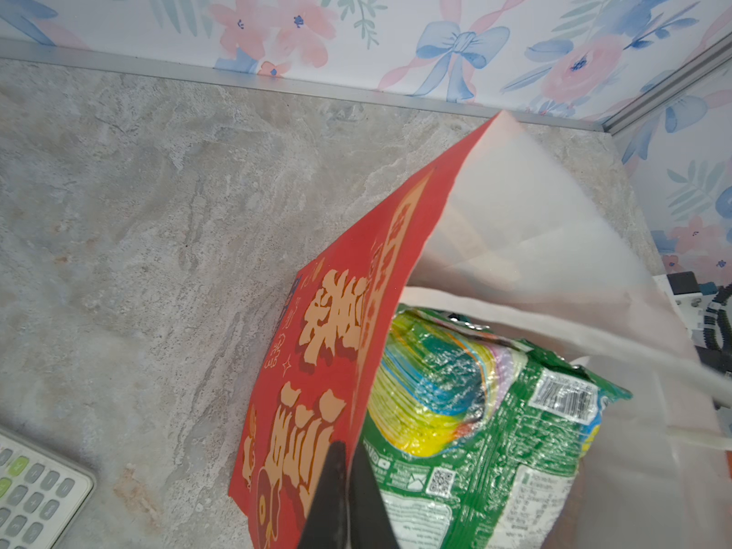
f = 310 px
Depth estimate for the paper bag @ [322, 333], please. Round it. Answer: Around 6 inches.
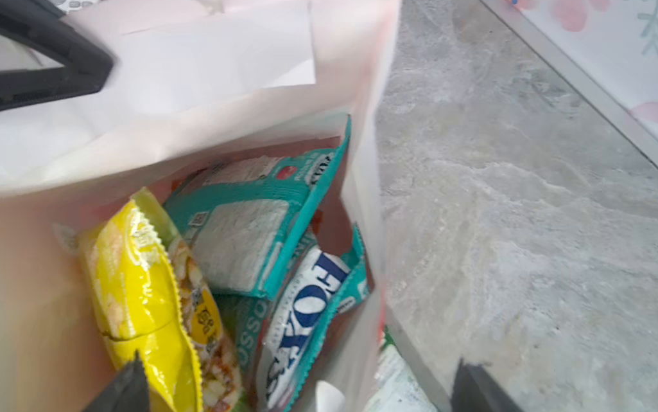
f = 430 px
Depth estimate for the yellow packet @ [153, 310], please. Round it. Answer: Around 7 inches.
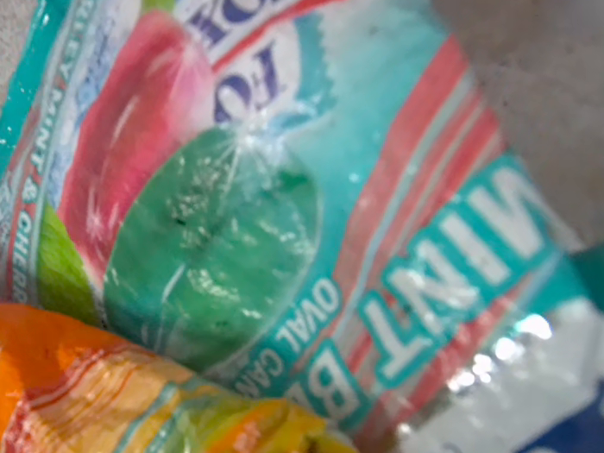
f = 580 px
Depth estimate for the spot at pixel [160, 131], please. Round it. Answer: Around 4 inches.
